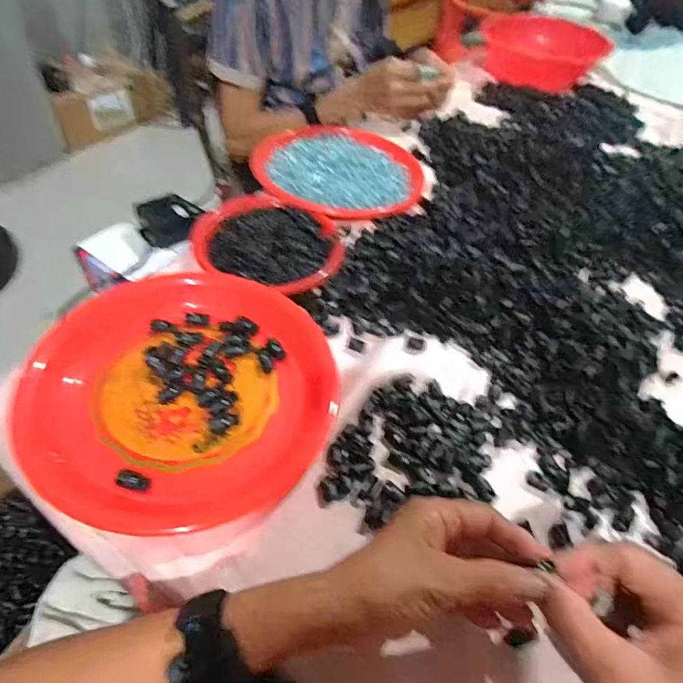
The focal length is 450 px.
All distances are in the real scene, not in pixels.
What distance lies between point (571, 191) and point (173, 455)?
1.841 ft

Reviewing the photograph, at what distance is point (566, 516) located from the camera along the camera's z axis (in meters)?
0.353

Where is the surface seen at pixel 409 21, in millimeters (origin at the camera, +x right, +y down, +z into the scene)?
(185, -890, 1374)

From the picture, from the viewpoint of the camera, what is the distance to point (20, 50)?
48.97 inches

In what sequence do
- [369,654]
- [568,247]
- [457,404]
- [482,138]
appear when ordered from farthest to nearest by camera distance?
[482,138], [568,247], [457,404], [369,654]

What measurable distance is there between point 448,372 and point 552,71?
737 millimetres

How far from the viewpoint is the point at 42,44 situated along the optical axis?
1.363 metres

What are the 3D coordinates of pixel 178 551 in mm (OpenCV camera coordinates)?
(-117, 151, 299)

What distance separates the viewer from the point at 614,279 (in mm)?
554

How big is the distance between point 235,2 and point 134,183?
28.02 inches

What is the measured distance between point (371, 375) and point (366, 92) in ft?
1.757

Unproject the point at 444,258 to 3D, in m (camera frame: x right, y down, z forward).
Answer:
(0.106, -0.083, 0.484)

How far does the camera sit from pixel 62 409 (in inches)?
13.87

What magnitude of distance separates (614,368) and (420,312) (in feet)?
0.604

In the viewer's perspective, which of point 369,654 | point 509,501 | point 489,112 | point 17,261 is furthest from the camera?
point 17,261

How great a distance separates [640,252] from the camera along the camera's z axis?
57.2 centimetres

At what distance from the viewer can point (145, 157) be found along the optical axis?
135.6 cm

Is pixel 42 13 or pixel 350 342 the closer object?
pixel 350 342

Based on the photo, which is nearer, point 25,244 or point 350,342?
point 350,342

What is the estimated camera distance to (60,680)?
202 mm

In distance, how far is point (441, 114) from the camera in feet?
2.601

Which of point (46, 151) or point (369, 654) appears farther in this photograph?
point (46, 151)

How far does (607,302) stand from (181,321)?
451 millimetres
